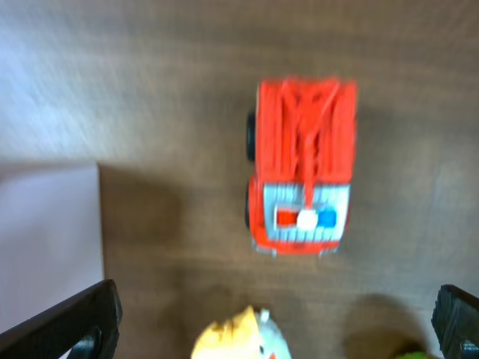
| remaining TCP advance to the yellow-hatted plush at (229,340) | 6 centimeters. |
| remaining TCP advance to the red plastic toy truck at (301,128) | 7 centimeters. |
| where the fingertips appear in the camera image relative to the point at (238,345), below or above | Above. |
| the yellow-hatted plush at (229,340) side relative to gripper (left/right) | Left. |
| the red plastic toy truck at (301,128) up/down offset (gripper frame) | 3 centimeters up. |
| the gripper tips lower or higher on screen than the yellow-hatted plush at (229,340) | Higher. |
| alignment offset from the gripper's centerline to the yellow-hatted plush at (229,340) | 3 centimeters left; 9 centimeters down. |
